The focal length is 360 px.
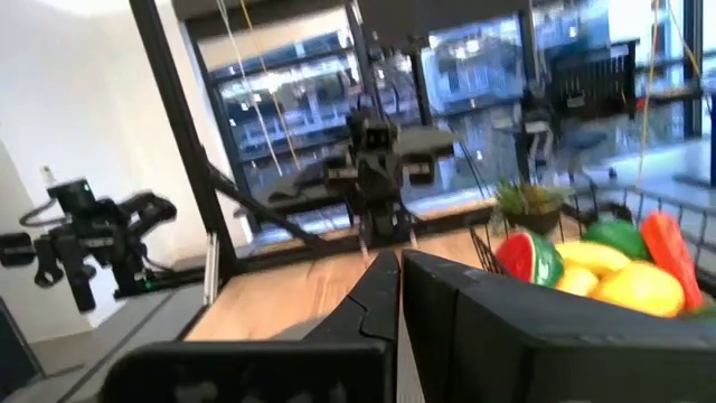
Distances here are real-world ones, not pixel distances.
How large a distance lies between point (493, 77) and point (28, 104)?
12.466 feet

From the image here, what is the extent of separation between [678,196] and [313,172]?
283.6 centimetres

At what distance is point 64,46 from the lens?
107.47 inches

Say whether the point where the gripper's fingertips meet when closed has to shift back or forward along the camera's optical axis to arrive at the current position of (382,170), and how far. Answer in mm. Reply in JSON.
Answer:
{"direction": "forward", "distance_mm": 482}

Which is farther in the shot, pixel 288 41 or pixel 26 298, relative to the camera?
pixel 288 41

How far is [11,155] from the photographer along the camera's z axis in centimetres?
238.9

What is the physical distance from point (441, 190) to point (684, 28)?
265.5 centimetres

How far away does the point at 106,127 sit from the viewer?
297.0 cm

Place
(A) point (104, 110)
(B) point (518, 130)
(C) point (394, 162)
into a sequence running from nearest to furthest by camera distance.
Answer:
1. (C) point (394, 162)
2. (B) point (518, 130)
3. (A) point (104, 110)

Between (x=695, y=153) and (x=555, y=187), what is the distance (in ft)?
12.881

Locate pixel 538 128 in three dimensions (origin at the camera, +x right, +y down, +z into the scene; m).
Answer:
(1.124, -0.473, 2.338)

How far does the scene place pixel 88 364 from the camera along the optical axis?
2.230 m

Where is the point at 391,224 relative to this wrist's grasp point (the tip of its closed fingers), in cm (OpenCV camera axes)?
(4.4, 3.2, 67.1)

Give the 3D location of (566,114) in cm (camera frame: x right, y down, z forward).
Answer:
(125.0, -53.6, 223.3)

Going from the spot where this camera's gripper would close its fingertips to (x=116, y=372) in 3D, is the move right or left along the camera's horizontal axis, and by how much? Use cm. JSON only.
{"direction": "left", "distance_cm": 3.5}

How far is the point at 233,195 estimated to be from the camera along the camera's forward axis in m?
0.766

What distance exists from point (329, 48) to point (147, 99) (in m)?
1.665

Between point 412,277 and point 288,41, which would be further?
point 288,41

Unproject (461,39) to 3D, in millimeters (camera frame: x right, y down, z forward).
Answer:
(926, -1555, 3474)

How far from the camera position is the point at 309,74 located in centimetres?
351.7

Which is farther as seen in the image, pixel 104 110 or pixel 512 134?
pixel 104 110

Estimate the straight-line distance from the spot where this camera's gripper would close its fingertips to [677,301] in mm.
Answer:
336

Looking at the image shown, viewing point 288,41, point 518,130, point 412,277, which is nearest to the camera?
point 412,277

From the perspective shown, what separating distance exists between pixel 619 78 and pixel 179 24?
3623 millimetres

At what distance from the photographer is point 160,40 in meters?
0.690

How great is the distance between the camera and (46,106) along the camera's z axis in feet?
8.494

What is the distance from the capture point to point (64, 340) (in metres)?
2.627
